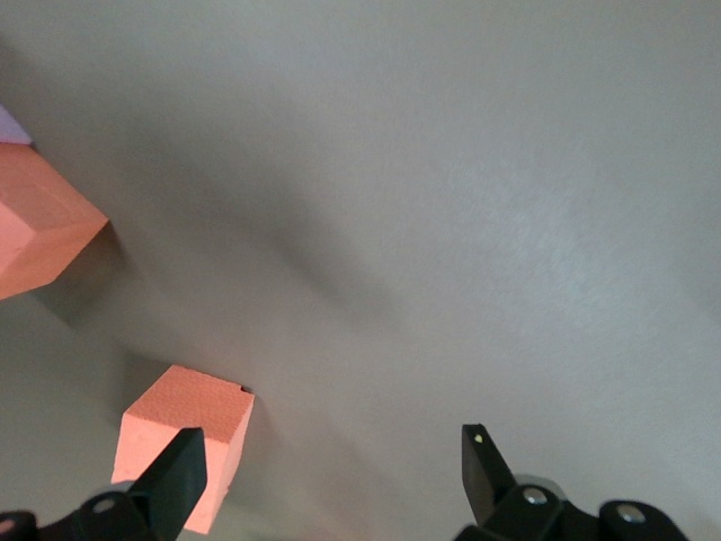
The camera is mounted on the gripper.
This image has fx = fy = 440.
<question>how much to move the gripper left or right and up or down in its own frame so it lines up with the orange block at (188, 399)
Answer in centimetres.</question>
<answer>Left: 9.1 centimetres, down: 2.6 centimetres</answer>
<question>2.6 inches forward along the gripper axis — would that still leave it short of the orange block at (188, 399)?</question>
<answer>Yes</answer>
